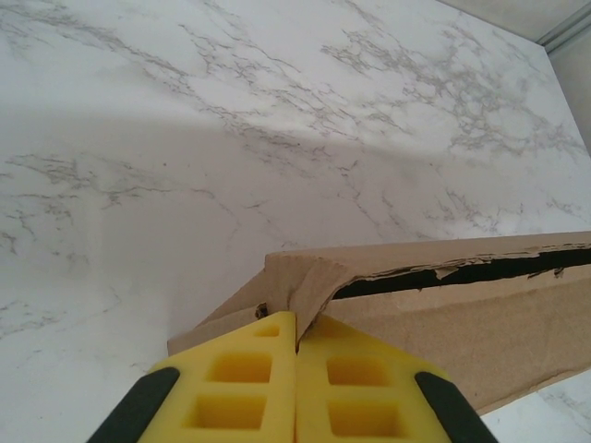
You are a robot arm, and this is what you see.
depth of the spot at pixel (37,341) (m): 0.21
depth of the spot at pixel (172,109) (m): 0.29
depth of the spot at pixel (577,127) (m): 0.65
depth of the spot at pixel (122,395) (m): 0.22
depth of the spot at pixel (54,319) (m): 0.21
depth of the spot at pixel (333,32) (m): 0.42
